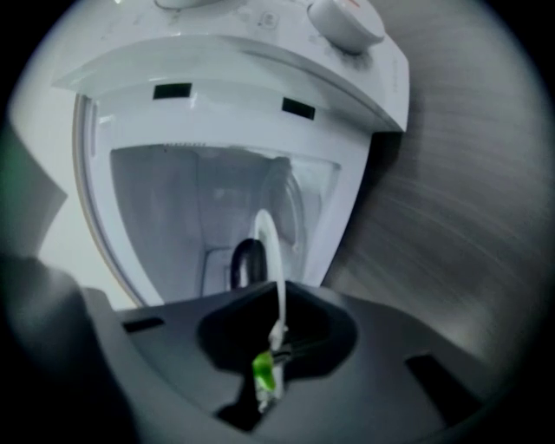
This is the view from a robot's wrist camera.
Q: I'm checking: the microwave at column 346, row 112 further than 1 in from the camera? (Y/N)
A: Y
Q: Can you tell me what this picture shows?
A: A wide-angle view from a dark gripper facing an open white appliance with dials, with something dark and rounded inside it.
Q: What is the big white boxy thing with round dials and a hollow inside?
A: A microwave
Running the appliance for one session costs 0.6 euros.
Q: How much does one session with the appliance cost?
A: One session costs 0.6 euros.
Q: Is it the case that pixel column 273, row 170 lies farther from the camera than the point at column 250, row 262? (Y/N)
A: Y
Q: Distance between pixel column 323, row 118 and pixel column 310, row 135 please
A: 0.7 in
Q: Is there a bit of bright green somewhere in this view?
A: Yes, there is.
